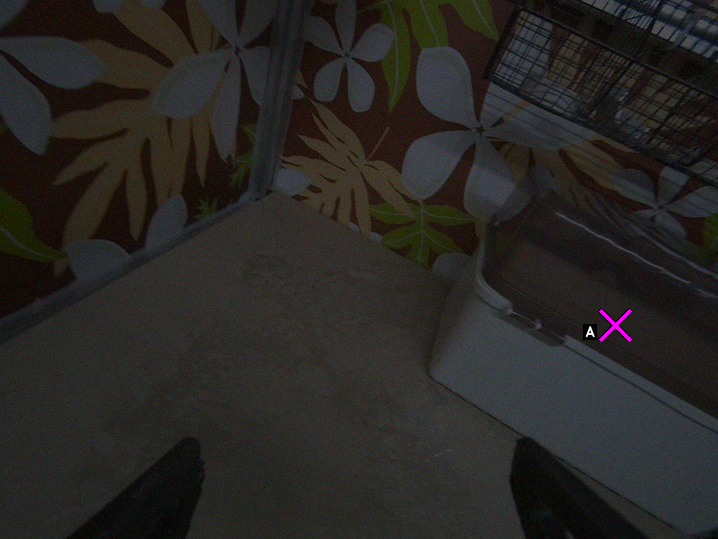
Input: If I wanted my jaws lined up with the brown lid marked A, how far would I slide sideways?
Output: right by 21.7 centimeters
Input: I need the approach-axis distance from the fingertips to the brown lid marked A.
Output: 15.4 centimeters
